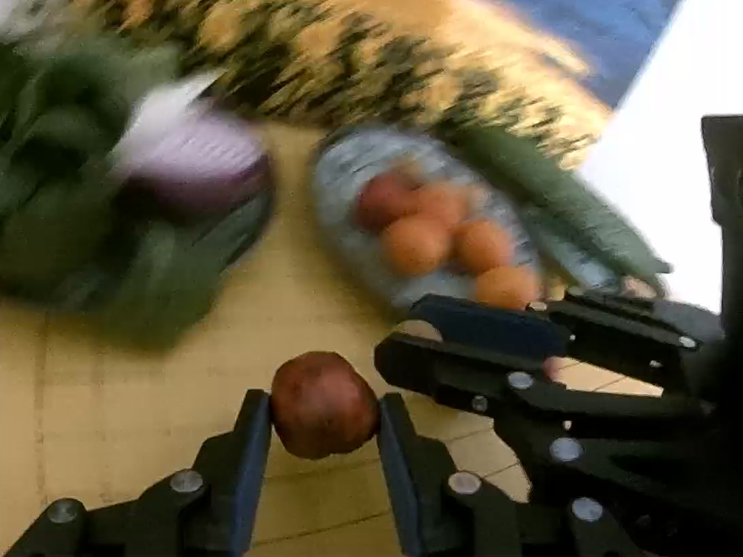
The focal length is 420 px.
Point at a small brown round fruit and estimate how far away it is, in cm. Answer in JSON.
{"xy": [323, 407], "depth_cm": 10.7}
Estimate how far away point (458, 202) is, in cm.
22.6
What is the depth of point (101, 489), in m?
0.12
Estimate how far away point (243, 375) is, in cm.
16.1
